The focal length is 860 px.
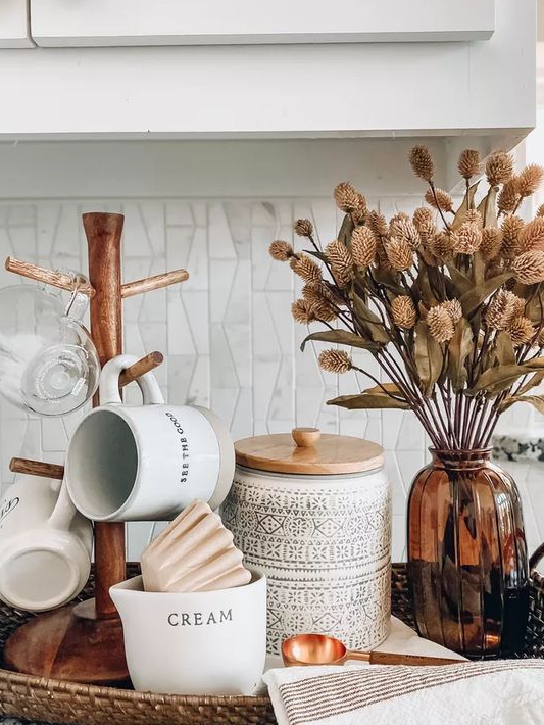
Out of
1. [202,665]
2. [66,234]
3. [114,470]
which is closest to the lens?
[202,665]

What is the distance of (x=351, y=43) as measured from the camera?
796 millimetres

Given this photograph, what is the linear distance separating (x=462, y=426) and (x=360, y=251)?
9.0 inches

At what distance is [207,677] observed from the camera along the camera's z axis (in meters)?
0.76

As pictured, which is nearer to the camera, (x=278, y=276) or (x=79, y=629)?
(x=79, y=629)

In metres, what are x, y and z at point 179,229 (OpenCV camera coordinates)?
(-0.13, -0.19, 1.20)

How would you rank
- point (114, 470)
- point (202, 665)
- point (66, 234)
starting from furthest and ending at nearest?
point (66, 234) > point (114, 470) > point (202, 665)

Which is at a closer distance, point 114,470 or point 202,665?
point 202,665

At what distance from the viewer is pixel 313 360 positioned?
3.94 ft

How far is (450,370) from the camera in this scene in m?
0.85

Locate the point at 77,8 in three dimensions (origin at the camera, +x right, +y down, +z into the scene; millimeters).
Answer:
(-178, -323, 784)

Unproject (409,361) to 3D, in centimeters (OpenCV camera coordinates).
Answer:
(14, 0, 87)

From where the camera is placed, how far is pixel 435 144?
3.81 feet

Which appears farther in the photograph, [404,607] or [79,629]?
[404,607]

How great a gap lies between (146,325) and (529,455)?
57 centimetres

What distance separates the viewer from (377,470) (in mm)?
893

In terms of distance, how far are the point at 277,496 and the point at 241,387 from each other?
1.19 feet

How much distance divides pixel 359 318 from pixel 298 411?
35cm

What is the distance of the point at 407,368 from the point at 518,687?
0.32 meters

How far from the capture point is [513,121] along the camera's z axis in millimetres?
803

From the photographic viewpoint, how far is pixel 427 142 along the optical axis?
45.9 inches

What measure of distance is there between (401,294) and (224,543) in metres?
0.30

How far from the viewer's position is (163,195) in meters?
1.18
